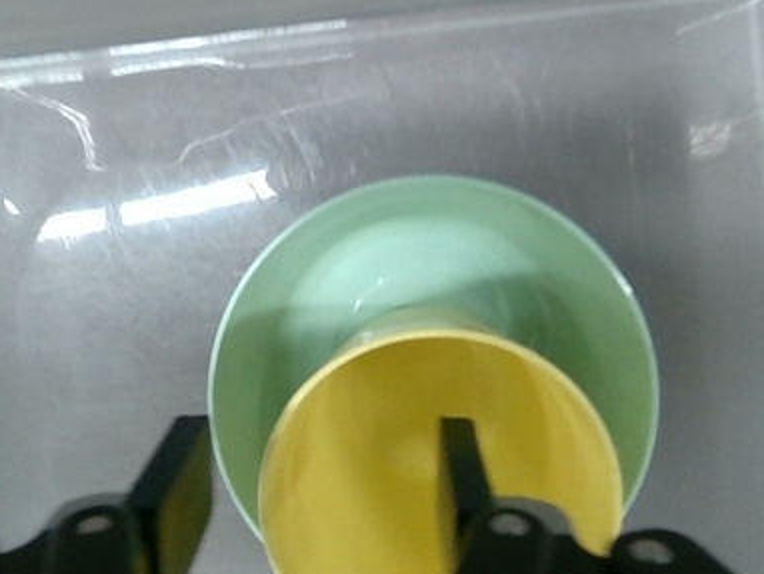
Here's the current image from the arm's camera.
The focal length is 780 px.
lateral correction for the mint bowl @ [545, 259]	right
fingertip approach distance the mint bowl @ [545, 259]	7.4 cm
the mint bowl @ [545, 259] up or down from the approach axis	up
